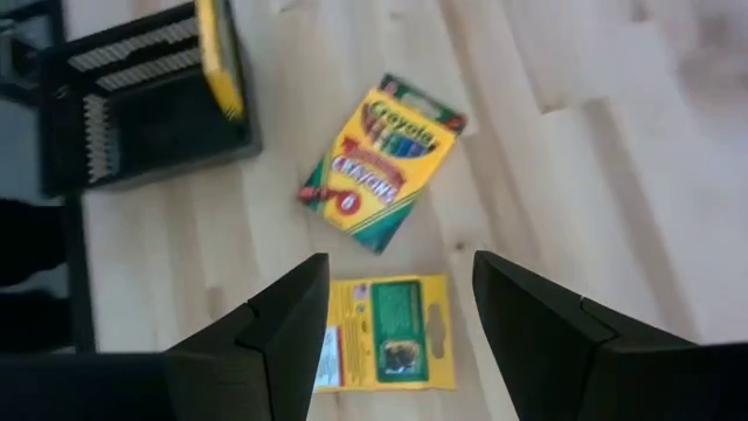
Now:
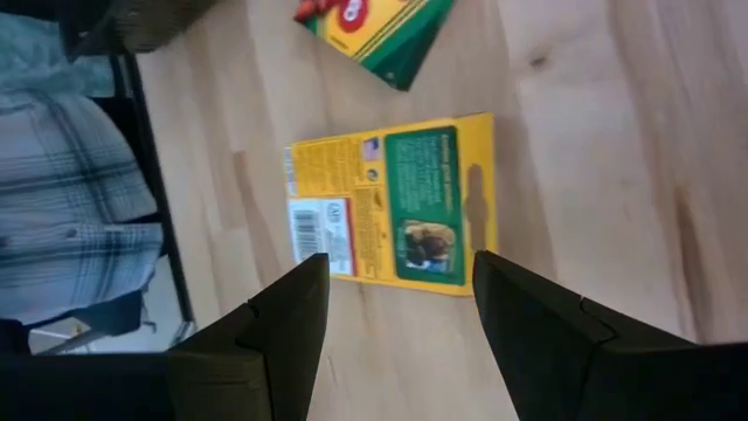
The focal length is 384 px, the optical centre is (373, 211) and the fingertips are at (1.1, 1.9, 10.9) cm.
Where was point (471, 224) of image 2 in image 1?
[431, 341]
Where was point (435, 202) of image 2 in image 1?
[406, 327]
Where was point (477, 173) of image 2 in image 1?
[436, 309]
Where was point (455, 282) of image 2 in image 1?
[422, 379]
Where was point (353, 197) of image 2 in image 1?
[343, 325]
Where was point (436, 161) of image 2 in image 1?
[407, 301]
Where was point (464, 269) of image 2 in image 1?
[428, 370]
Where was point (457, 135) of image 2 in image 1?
[421, 285]
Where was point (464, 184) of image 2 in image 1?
[426, 315]
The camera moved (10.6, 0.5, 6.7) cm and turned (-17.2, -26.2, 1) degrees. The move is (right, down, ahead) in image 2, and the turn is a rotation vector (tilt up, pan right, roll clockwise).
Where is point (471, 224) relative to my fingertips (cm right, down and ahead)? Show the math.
In image 1: (431, 341)
Lens distortion: small
Without the rotation = (431, 341) rotated by (17.2, 26.2, -1) degrees = (632, 229)
Parallax in x = 632 - 471 = 161 px
Pixels from centre = 632 - 373 = 259 px
Depth = (focal length * move right - pixels from centre * move ahead) / parallax = (384 * 10.6 - 259 * 6.7) / 161 = (4070.4 - 1735.3) / 161 = 2335.1 / 161 = 14.5 cm
Right of the camera = (x - centre x) * depth / focal length = (471 - 373) * 14.5 / 384 = 3.7 cm
Down from the camera = (y - centre y) * depth / focal length = (224 - 211) * 14.5 / 384 = 0.5 cm
Offset = (right, down, depth) - fingertips = (3.7, 0.5, 14.5) - (1.1, 1.9, 10.9) = (2.6, -1.4, 3.6) cm
Would the fingertips close on that exact spot? no
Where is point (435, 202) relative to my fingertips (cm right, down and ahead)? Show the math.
In image 1: (406, 327)
Lens distortion: small
Without the rotation = (406, 327) rotated by (17.2, 26.2, -1) degrees = (601, 213)
Parallax in x = 601 - 435 = 166 px
Pixels from centre = 601 - 373 = 228 px
Depth = (focal length * move right - pixels from centre * move ahead) / parallax = (384 * 10.6 - 228 * 6.7) / 166 = (4070.4 - 1527.6) / 166 = 2542.8 / 166 = 15.3 cm
Right of the camera = (x - centre x) * depth / focal length = (435 - 373) * 15.3 / 384 = 2.5 cm
Down from the camera = (y - centre y) * depth / focal length = (202 - 211) * 15.3 / 384 = -0.4 cm
Offset = (right, down, depth) - fingertips = (2.5, -0.4, 15.3) - (1.1, 1.9, 10.9) = (1.4, -2.3, 4.4) cm
Would the fingertips close on that exact spot? no
